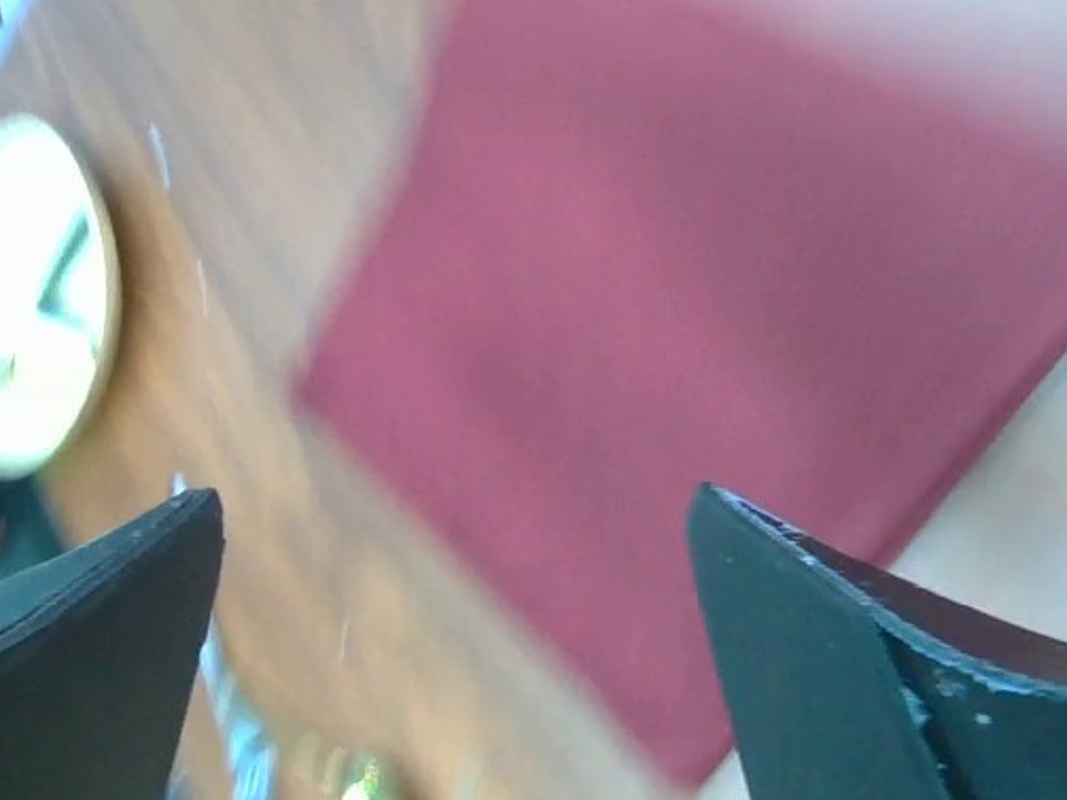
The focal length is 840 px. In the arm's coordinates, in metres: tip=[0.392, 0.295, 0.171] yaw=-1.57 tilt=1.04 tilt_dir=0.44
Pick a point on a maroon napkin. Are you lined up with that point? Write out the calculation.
Maroon napkin: at (681, 253)
Going straight down, the gripper lands at: (728, 466)
Offset right in the picture ≈ -0.015 m
Offset up in the picture ≈ 0.071 m
Picture right, in the arm's axes = (cos(yaw), sin(yaw)) = (cos(-1.57), sin(-1.57)) = (0.001, -1.000)
Picture up, in the arm's axes = (-sin(yaw), cos(yaw)) = (1.000, 0.001)
Move = offset right * picture right + offset up * picture up = -0.015 * (0.001, -1.000) + 0.071 * (1.000, 0.001) = (0.071, 0.015) m
Goal = tip + move = (0.392, 0.295) + (0.071, 0.015) = (0.463, 0.310) m
Distance to move = sqrt(0.071^2 + 0.015^2) = 0.073 m
Lined up (within 0.02 m)? 0.073 >= 0.02, so no
